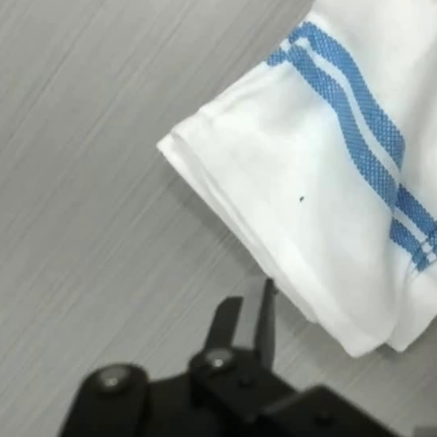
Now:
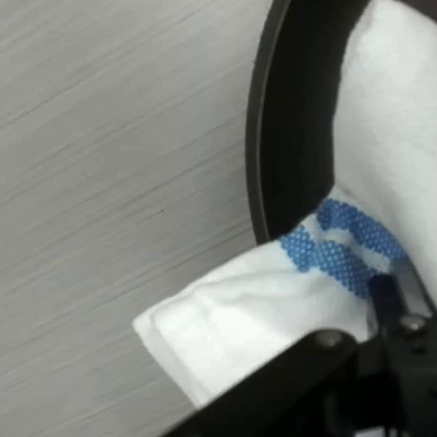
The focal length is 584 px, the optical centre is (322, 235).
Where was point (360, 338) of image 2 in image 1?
moved
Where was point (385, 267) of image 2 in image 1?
moved
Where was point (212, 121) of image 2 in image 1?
out of view
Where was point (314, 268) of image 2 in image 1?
moved
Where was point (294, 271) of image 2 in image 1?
moved
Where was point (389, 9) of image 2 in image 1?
out of view
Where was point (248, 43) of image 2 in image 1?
out of view
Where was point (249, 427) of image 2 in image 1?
on the gripper
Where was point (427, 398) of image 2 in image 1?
on the gripper
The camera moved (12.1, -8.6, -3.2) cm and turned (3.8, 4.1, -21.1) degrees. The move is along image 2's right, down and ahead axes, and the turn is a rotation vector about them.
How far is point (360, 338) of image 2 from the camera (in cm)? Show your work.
Same point in image 1: it moved, so can't triangulate
Estimated depth ≈ 17.0 cm
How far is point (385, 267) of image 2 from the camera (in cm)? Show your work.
Same point in image 1: it moved, so can't triangulate
Estimated depth ≈ 17.1 cm
